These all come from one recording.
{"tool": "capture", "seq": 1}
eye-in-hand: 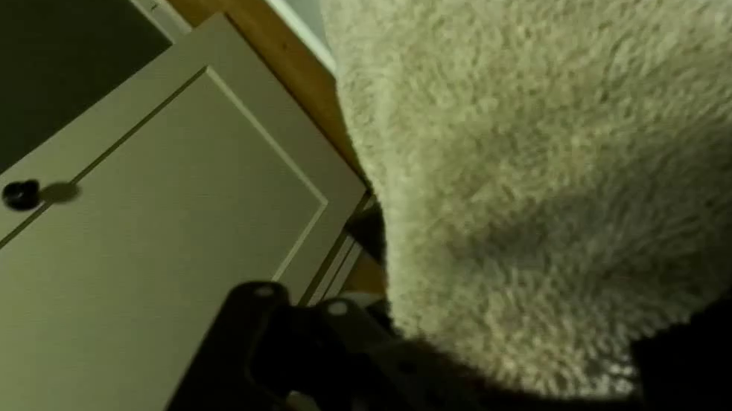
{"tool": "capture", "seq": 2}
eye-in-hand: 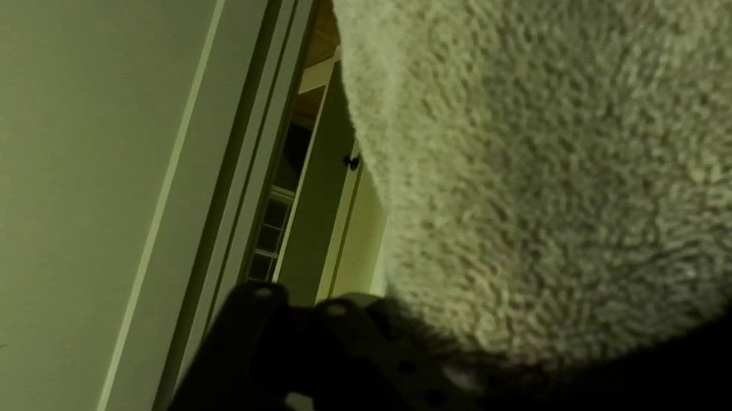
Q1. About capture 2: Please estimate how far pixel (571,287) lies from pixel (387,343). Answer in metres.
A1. Close to 0.038 meters.

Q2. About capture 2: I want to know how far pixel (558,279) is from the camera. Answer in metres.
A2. The depth is 0.107 meters.

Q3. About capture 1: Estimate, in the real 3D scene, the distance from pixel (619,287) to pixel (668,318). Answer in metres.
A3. About 0.010 meters.

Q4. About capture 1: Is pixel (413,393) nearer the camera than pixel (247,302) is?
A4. yes

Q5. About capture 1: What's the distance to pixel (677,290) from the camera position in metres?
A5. I'd estimate 0.097 meters.

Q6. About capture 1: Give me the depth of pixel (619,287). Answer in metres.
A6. 0.099 meters, roughly.

